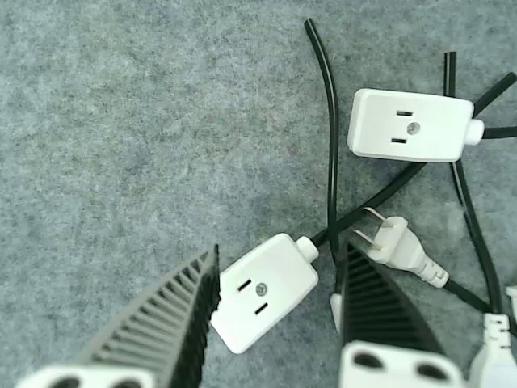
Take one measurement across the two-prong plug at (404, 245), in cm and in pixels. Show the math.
Real size ~ 1.9 cm
Edges: (395, 269), (411, 231)
Apparent size = sqrt((411 - 395)**2 + (269 - 231)**2) = 41 px
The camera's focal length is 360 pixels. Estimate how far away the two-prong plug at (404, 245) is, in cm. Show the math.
Distance from the camera = focal length * real size / apparent size = 360 * 1.9 / 41 = 16.7 cm
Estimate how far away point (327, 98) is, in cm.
18.2
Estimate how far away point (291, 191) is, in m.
0.179
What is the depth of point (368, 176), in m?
0.181
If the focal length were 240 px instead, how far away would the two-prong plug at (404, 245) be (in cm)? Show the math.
Distance from the camera = focal length * real size / apparent size = 240 * 1.9 / 41 = 11.1 cm
